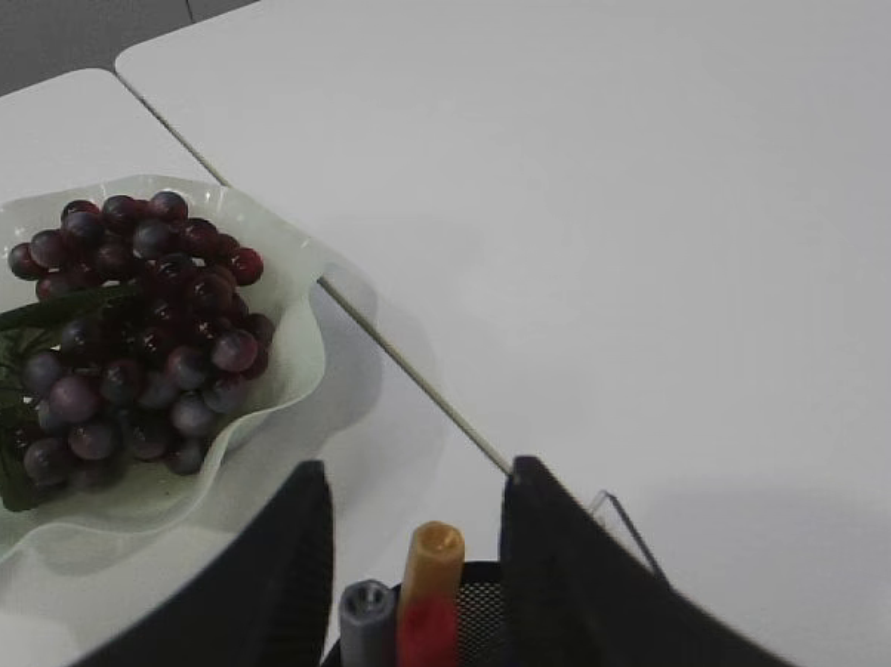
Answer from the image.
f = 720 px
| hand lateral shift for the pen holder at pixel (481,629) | Right 2cm. |
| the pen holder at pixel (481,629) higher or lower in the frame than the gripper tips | Lower. |
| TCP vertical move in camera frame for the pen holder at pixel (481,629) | Down. |
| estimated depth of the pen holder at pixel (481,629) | 19cm. |
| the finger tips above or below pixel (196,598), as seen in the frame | Above. |
